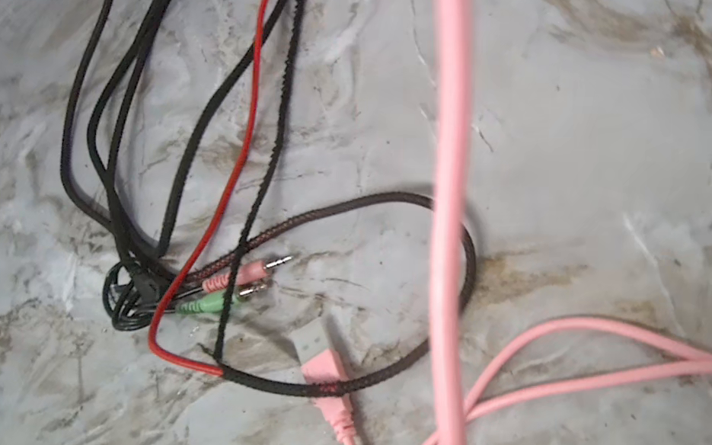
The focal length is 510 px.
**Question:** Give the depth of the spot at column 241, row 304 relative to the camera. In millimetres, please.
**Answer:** 262 millimetres

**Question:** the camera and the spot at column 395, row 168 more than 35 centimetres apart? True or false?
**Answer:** false

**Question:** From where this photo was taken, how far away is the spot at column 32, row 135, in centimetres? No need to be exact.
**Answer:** 42 centimetres

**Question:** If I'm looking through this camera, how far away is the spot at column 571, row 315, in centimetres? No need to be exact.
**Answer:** 18 centimetres

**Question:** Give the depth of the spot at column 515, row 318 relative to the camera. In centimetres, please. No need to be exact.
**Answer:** 19 centimetres

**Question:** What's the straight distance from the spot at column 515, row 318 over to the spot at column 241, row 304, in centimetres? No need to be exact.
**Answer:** 14 centimetres

